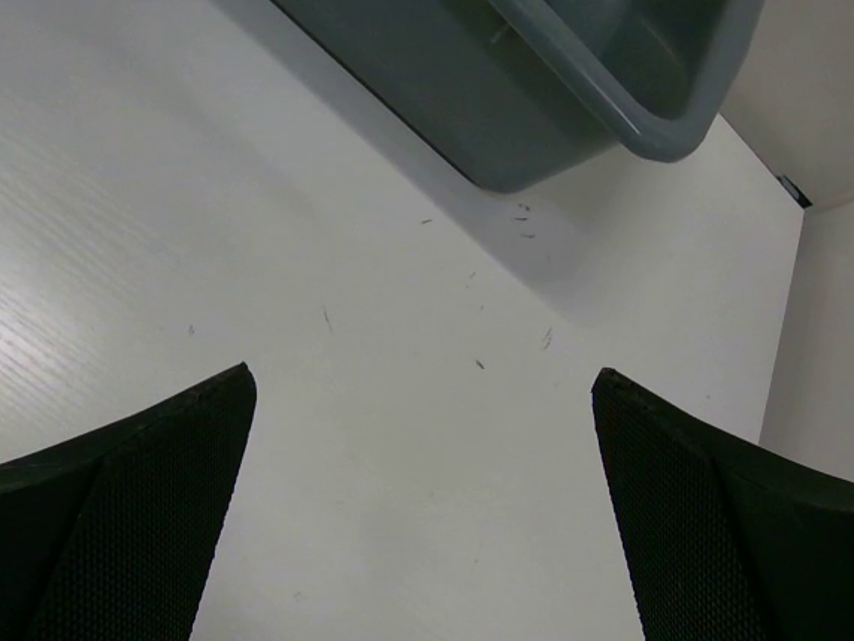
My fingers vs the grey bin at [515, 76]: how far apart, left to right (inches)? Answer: Around 1.6 in to the right.
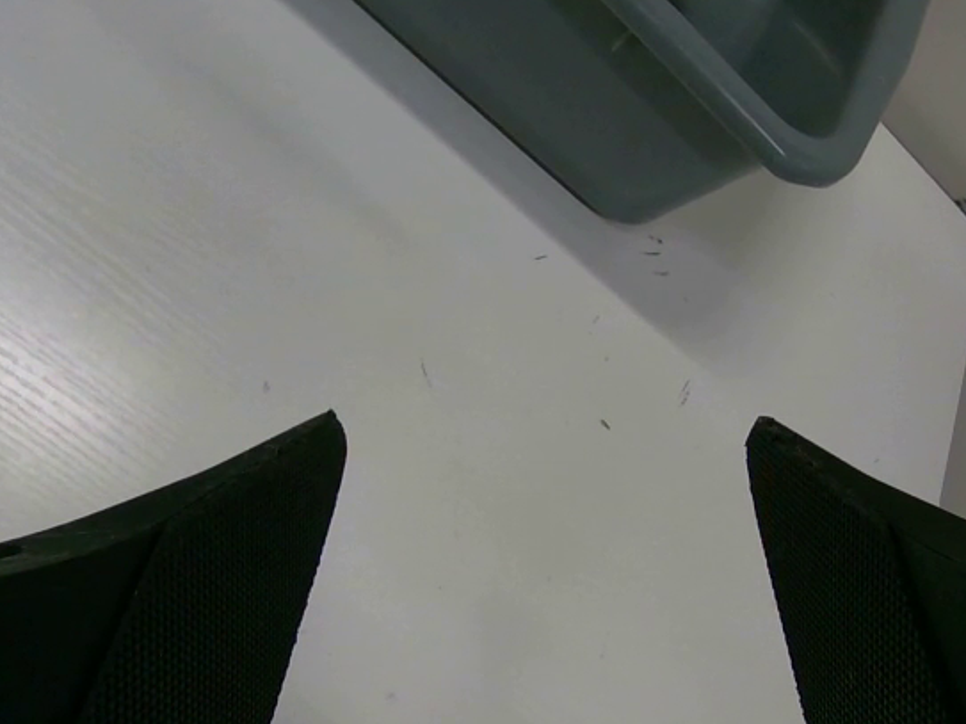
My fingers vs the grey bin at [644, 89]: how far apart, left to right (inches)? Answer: Around 1.5 in to the right.
